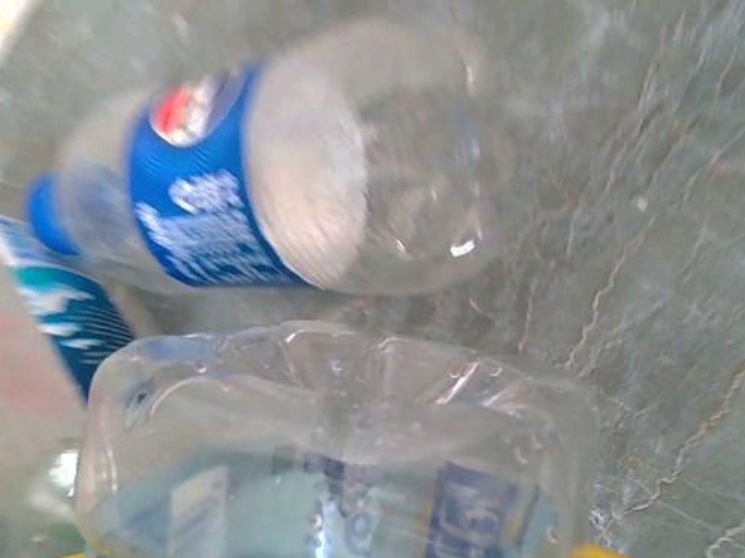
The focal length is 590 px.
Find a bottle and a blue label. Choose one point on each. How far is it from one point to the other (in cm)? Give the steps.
Bottle: at (320, 167), depth ~ 12.4 cm
Blue label: at (191, 202), depth ~ 14.1 cm
Offset in the image plane ~ 3.2 cm
Depth offset = 14.1 - 12.4 = 1.7 cm
Straight-line distance = sqrt(offset in the image plane**2 + depth offset**2) = sqrt(3.2**2 + 1.7**2) = 3.6 cm
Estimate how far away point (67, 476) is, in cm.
17.2
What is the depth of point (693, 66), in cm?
13.8
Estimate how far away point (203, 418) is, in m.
0.07
